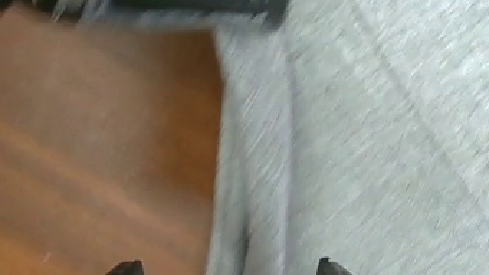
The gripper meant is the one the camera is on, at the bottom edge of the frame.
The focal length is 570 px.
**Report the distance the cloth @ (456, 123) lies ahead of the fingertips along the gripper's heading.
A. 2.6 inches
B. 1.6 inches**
A

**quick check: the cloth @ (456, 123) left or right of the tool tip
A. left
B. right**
B

